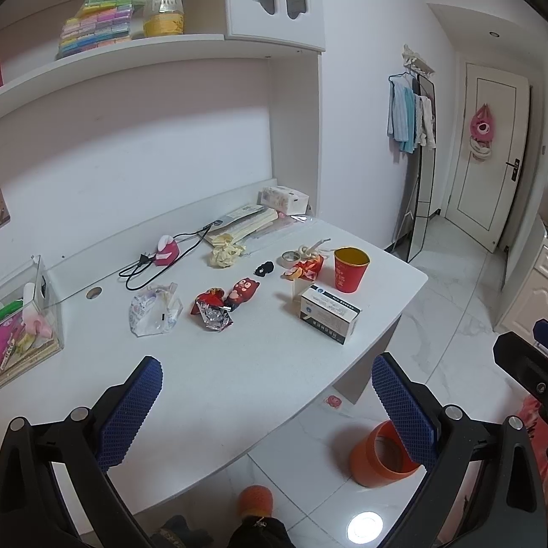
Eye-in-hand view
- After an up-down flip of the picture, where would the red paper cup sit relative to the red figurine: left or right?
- right
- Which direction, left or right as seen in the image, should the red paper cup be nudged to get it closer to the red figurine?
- left
